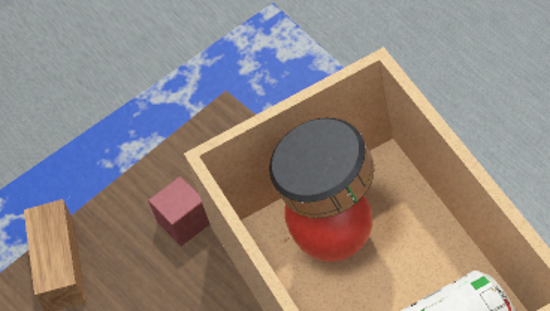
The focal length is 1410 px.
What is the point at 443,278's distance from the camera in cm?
124.1

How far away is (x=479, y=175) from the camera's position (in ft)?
3.79

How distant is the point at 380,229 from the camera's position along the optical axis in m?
1.28

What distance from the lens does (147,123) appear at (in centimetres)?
140.4

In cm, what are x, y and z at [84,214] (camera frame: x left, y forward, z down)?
(18.4, 135.0, 5.7)

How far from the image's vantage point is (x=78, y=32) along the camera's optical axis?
93.69 inches

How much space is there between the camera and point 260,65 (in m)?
1.42

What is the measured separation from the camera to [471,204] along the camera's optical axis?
47.44 inches

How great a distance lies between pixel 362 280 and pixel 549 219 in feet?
2.69

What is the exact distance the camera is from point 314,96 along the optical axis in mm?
1236

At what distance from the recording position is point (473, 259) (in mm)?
1248

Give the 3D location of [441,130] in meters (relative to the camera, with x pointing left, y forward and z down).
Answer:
(-0.138, 1.189, -0.020)

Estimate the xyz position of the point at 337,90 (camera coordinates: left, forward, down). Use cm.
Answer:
(-5.4, 124.6, -5.7)
